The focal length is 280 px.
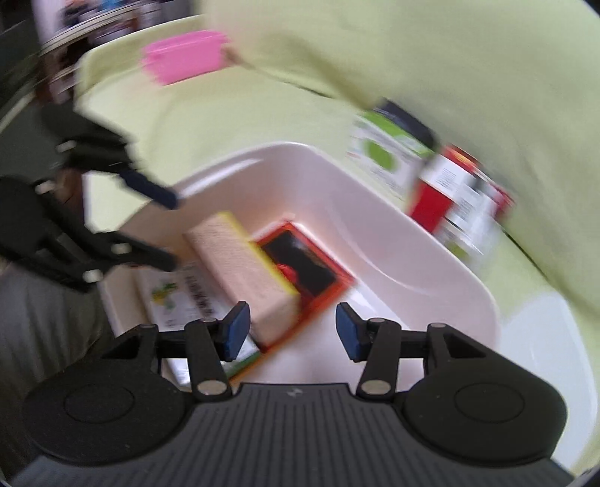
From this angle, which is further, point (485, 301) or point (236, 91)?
point (236, 91)

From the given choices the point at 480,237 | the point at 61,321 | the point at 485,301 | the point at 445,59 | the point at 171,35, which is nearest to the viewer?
the point at 485,301

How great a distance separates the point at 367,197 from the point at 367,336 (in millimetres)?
163

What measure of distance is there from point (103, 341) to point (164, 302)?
141mm

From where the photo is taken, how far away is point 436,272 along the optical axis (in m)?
0.215

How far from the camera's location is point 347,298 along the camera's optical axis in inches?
11.50

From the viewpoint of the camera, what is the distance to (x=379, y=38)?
1.333 ft

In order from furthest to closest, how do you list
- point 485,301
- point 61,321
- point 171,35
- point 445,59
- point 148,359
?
1. point 171,35
2. point 445,59
3. point 61,321
4. point 485,301
5. point 148,359

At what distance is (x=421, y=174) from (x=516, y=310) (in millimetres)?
241

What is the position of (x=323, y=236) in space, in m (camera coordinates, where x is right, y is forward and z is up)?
(0.034, 0.318, 0.006)

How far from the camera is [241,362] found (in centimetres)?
22.0

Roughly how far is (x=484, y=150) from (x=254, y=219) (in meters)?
0.355

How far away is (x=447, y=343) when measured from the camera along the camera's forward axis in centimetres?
7.8

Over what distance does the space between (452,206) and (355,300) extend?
0.145 meters

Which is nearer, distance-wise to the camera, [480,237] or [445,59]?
[480,237]

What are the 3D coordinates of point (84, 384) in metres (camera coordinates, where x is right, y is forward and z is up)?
(-0.050, 0.047, -0.034)

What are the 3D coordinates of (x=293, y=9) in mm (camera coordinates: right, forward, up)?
(0, 516, 570)

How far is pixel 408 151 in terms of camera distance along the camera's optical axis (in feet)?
1.135

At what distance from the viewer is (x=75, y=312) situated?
22.4 cm

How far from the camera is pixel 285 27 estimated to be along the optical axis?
0.563m

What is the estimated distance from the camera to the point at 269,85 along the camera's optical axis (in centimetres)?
66.4

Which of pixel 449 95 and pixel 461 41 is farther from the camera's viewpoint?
pixel 449 95

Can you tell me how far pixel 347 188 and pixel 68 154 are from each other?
0.762 ft
